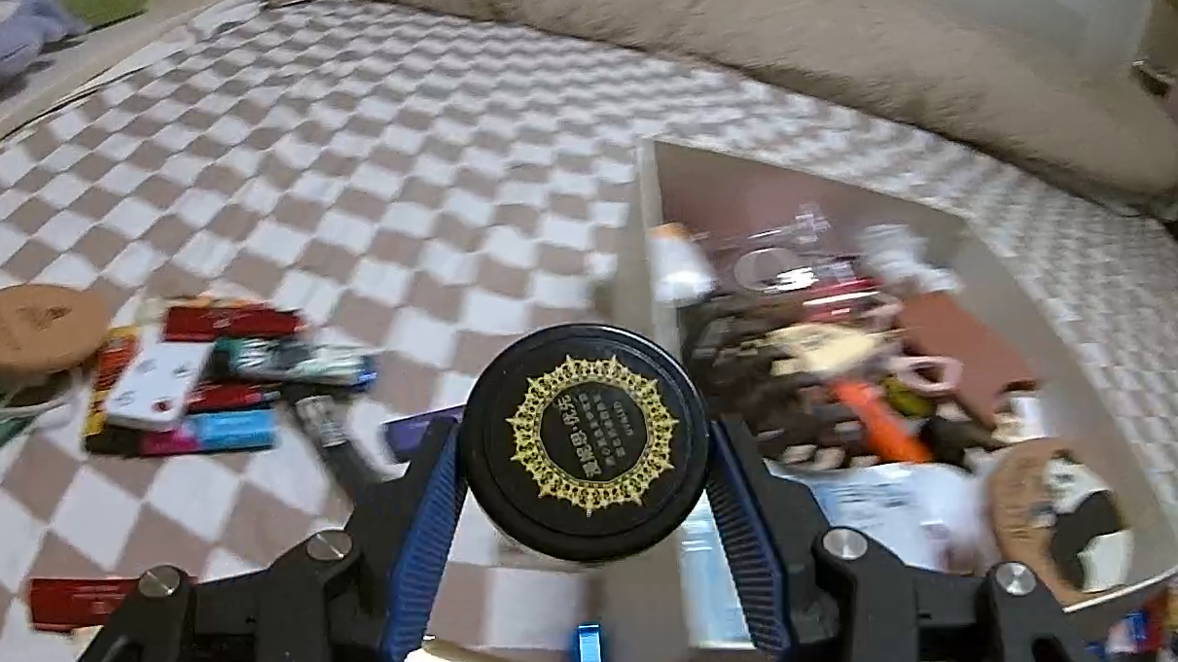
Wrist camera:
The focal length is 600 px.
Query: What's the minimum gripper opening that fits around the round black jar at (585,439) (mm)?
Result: The round black jar at (585,439): about 48 mm.
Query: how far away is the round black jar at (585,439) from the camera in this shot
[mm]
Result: Looks like 109 mm.
